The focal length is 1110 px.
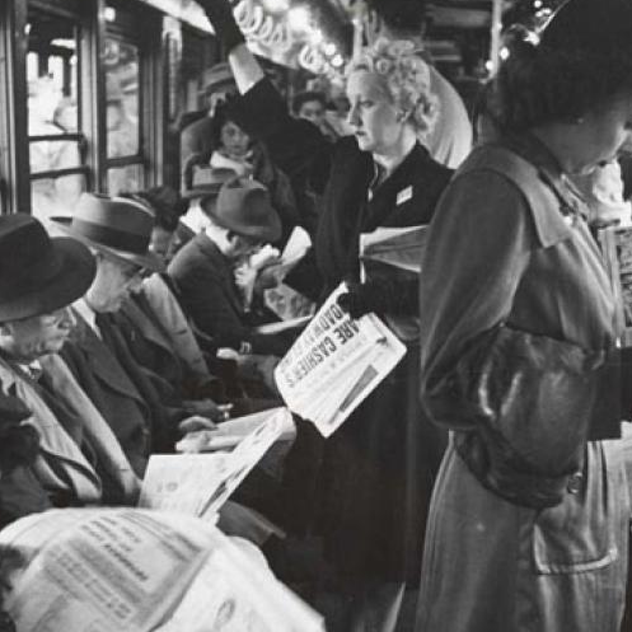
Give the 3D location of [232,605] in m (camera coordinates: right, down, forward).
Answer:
(-0.09, 0.32, 1.23)

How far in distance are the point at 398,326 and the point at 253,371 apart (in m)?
2.06

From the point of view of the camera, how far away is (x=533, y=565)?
1593mm

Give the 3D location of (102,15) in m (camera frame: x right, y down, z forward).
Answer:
(-1.09, -1.53, 5.71)

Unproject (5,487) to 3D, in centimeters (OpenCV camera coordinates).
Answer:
(-59, 33, 212)

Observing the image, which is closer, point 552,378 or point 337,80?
point 552,378

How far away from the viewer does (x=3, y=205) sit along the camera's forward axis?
4.24m

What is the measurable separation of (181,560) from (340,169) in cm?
161

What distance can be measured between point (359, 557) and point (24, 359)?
0.98 meters

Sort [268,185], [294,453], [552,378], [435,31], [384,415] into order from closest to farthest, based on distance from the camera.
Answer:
[552,378]
[384,415]
[294,453]
[268,185]
[435,31]

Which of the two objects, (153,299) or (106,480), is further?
(153,299)

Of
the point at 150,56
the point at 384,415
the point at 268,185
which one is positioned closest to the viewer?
the point at 384,415

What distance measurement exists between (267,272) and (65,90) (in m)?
1.29

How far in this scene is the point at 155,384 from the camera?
3.69 metres

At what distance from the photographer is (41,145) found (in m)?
4.86

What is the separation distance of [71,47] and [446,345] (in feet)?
14.5

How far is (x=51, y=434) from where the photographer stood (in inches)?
99.7

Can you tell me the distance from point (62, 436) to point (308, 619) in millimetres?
1388

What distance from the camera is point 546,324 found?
1.53 m

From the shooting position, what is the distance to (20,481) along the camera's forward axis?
218 centimetres

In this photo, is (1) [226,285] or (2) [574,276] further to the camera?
(1) [226,285]

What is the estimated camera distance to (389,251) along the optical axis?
8.37 feet

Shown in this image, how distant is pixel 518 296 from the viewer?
1536 mm
